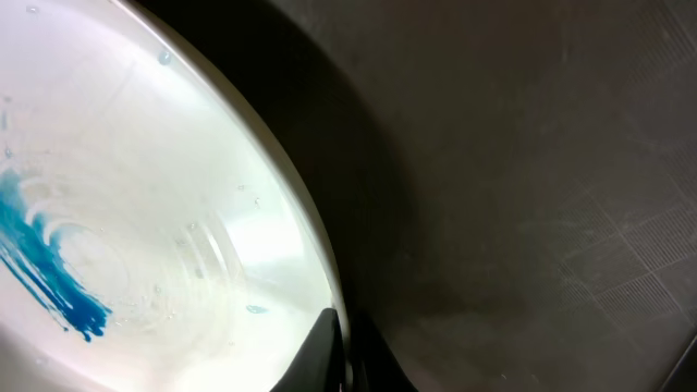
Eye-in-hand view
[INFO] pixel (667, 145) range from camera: 0.07 m
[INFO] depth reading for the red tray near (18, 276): not in the image
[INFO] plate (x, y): (143, 219)
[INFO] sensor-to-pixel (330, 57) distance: 0.07 m
